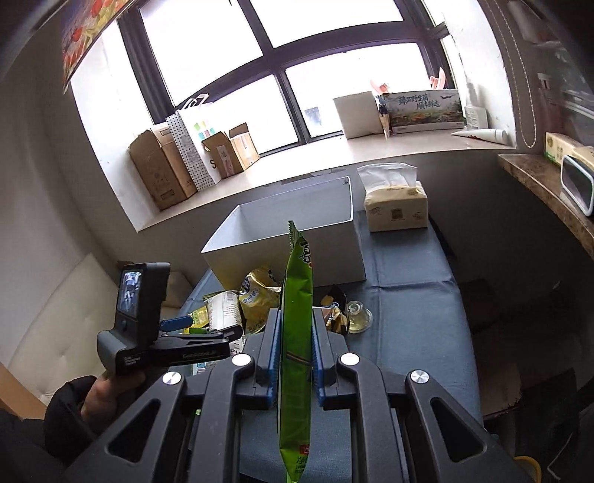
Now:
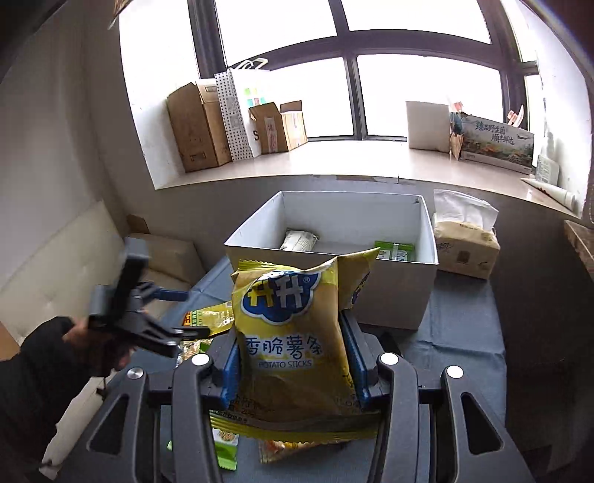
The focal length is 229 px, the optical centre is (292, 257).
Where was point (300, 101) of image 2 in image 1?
[245, 123]
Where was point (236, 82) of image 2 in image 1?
[185, 121]
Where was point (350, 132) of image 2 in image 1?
[295, 139]
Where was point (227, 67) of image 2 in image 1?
[174, 109]
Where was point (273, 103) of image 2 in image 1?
[221, 132]
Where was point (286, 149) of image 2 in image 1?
[241, 170]
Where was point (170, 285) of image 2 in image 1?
[170, 314]
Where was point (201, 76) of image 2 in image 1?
[154, 122]
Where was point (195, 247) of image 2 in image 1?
[183, 275]
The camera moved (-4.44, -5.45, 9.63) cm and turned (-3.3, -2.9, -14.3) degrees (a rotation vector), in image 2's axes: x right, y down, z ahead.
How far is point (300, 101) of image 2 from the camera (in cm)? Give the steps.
Match in image 1: (245, 123)
Lens distortion: too large to triangulate
Depth by eye ~ 87.2 cm
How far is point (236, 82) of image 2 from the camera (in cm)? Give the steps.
Match in image 1: (185, 121)
Lens distortion: too large to triangulate
Depth by eye ~ 66.6 cm
